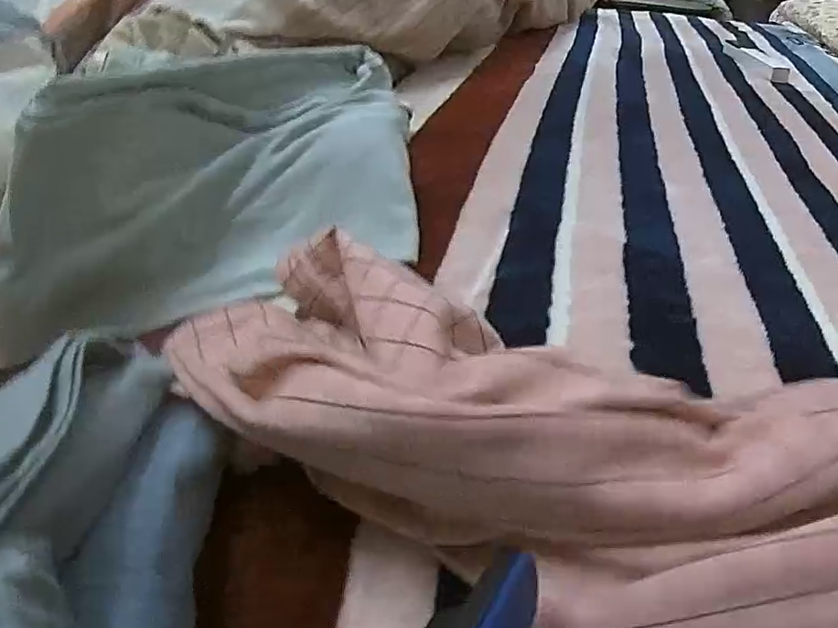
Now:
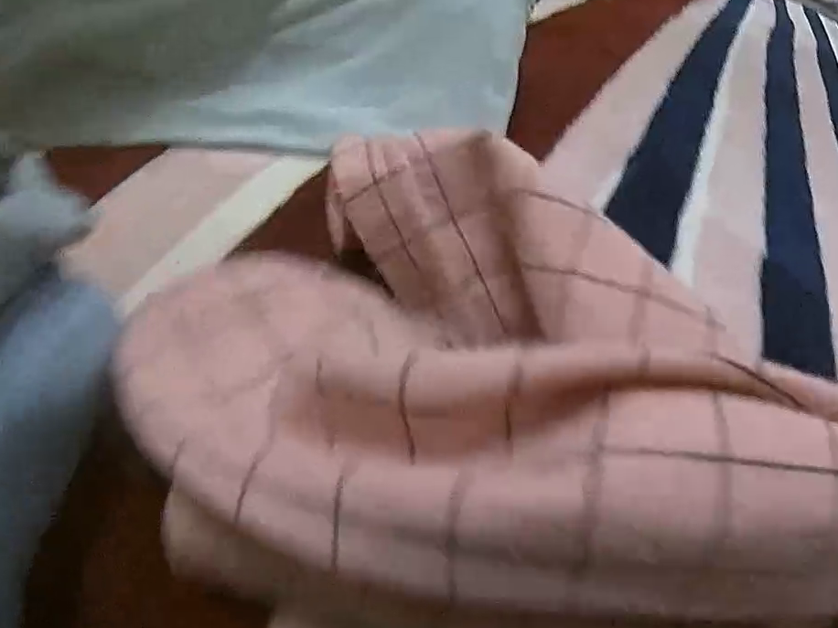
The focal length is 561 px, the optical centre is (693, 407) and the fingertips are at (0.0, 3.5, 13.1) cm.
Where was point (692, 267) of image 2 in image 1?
[568, 272]
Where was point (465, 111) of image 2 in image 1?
[385, 226]
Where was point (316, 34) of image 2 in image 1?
[261, 209]
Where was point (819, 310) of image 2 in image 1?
[674, 268]
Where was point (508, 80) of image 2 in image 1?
[406, 194]
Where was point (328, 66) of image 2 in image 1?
[279, 228]
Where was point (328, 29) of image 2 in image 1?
[269, 203]
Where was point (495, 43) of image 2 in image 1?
[389, 170]
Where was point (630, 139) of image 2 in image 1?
[509, 200]
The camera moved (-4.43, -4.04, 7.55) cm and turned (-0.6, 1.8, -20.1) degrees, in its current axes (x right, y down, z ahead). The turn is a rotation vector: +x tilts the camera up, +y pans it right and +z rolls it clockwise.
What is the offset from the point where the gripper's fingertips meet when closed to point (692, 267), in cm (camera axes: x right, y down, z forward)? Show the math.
Same point in image 1: (568, 272)
Lens distortion: small
Without the rotation = (568, 272) rotated by (0.6, -1.8, 20.1) degrees = (605, 227)
Parallax in x = 605 - 692 = -87 px
Pixels from centre = 605 - 693 = -88 px
Depth = (focal length × move right - pixels from centre × move ahead) / parallax = (561 × (-4.43) - (-88) × 7.55) / (-87) = (-2485.23 - (-664.4)) / (-87) = -1820.83 / (-87) = 20.9 cm
Right of the camera ≈ 0.0 cm
Down from the camera ≈ -5.4 cm
Offset = (right, down, depth) - fingertips = (0.0, -5.4, 20.9) - (0.0, 3.5, 13.1) = (0.0, -8.9, 7.8) cm
If I closed now, would that point be between the fingertips? no
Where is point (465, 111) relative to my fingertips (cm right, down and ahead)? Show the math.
Same point in image 1: (385, 226)
Lens distortion: too large to triangulate
Depth by eye ≈ 19.0 cm
Right of the camera ≈ -9.2 cm
Down from the camera ≈ -11.9 cm
Offset = (right, down, depth) - fingertips = (-9.2, -11.9, 19.0) - (0.0, 3.5, 13.1) = (-9.2, -15.4, 5.9) cm
If I closed now, would that point be between the fingertips? no
